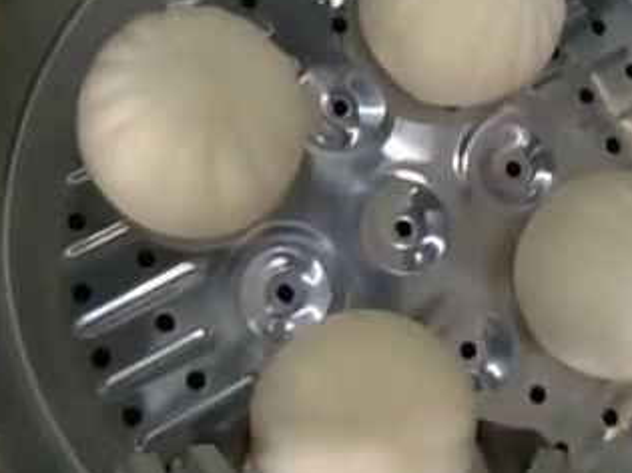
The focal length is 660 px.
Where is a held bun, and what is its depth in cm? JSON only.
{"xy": [362, 401], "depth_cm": 22.6}
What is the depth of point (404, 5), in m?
0.217
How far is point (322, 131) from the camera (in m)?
0.242
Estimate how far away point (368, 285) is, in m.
0.240
